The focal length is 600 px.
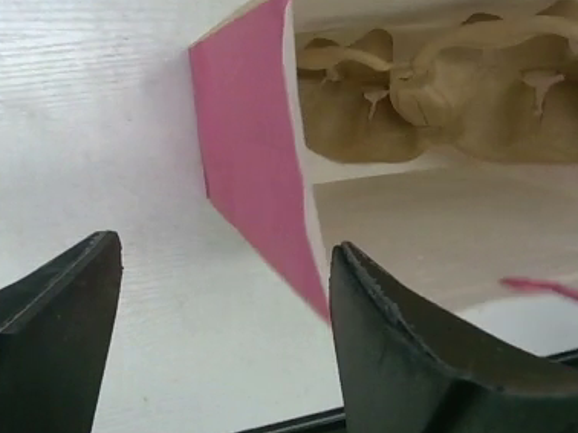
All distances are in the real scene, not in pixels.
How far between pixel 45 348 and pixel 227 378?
37.2 cm

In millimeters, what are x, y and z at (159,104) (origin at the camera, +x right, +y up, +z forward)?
(-89, 76, 403)

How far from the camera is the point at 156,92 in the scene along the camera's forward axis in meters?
0.401

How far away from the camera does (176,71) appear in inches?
15.88

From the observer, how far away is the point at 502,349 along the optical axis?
0.278ft

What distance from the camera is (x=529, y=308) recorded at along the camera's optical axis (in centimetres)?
55.1

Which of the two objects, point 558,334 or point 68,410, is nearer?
point 68,410

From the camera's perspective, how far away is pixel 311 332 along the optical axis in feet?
1.555

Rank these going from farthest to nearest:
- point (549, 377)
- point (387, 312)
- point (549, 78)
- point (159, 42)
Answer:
point (159, 42), point (549, 78), point (387, 312), point (549, 377)

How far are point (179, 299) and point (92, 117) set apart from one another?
5.58 inches

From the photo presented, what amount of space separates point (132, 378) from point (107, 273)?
0.316 meters

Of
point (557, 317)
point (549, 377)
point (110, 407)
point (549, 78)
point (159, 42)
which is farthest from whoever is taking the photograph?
point (557, 317)

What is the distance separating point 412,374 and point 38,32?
36.4 cm

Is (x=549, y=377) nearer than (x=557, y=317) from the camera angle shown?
Yes

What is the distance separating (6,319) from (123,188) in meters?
0.324

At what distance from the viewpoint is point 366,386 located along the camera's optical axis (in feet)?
0.354

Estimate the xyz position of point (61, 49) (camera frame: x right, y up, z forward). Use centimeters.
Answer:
(-14.7, 10.8, 37.4)

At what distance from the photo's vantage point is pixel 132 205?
40.7 centimetres

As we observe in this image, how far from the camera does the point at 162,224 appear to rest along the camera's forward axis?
41.7 cm

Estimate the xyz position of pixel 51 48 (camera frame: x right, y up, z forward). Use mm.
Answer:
(-153, 108, 371)

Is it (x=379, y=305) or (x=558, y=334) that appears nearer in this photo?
(x=379, y=305)

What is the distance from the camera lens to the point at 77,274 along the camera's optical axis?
113mm
